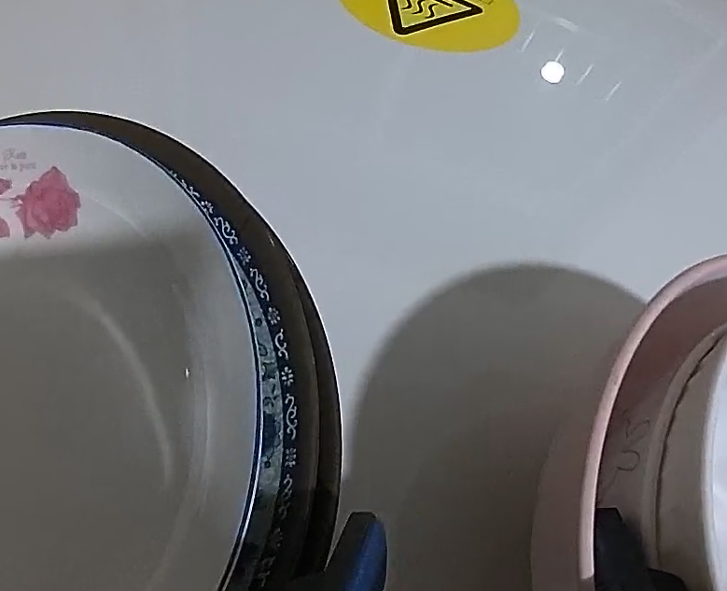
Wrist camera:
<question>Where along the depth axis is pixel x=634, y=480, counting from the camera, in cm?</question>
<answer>Depth: 9.5 cm.</answer>
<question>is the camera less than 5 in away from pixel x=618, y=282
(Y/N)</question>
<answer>N</answer>
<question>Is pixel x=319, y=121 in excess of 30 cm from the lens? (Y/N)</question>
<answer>N</answer>
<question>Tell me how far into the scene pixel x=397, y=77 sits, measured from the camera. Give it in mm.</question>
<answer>It's about 242 mm away.</answer>
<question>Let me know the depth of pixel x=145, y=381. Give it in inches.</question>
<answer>That's 6.3 in.</answer>
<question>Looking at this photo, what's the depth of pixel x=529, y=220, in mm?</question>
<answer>Roughly 219 mm.</answer>
